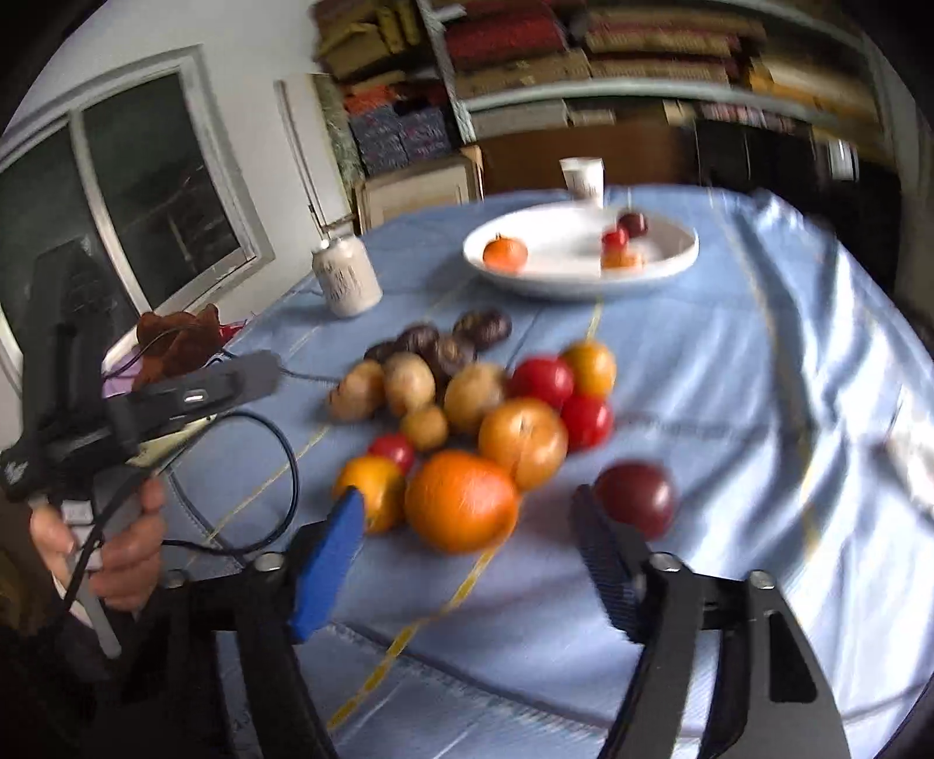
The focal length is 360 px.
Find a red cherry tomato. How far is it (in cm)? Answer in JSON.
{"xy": [585, 414], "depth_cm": 17.7}
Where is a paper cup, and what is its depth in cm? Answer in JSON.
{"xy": [582, 172], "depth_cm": 47.3}
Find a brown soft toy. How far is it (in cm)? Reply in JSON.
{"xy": [192, 338], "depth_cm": 62.4}
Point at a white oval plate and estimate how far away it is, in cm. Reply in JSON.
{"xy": [562, 235], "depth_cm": 42.6}
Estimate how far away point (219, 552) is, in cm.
16.8
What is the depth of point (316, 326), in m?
0.41
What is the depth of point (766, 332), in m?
0.22
